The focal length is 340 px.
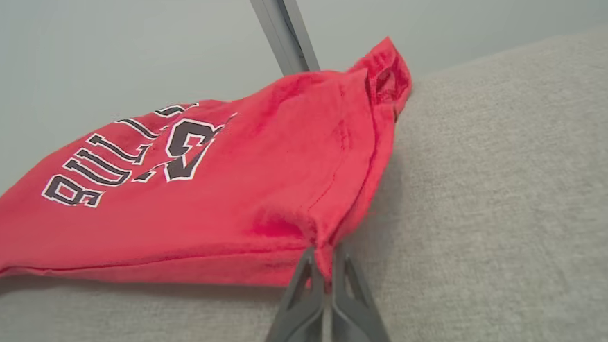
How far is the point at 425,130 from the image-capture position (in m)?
0.208

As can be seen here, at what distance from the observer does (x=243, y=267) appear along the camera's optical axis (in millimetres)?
137

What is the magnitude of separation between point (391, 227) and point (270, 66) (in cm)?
53.4

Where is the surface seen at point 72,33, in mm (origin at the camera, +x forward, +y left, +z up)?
(647, 407, 239)

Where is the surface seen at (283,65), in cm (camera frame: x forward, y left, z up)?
(63.2, 3.5, 18.2)

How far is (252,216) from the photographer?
158mm

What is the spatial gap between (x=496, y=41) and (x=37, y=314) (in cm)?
65.0

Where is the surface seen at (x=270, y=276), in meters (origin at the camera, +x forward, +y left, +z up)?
(0.128, 0.013, -0.041)

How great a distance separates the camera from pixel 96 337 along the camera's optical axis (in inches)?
6.28

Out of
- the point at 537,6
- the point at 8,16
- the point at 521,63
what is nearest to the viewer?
the point at 521,63

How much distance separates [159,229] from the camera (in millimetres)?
180

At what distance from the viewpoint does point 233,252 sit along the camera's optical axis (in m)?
0.141

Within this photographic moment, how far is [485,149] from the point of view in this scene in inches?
6.76

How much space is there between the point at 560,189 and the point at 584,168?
16 mm

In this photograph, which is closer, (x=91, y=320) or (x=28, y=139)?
(x=91, y=320)

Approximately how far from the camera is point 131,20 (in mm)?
621

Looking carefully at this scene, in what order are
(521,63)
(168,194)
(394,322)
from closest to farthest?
(394,322) → (168,194) → (521,63)

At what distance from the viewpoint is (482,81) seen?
0.780 feet

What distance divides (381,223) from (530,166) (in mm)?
72

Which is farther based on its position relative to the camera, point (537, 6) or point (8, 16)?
point (8, 16)

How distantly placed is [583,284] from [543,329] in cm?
2.2

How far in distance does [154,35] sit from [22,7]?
0.234m

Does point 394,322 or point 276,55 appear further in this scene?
point 276,55
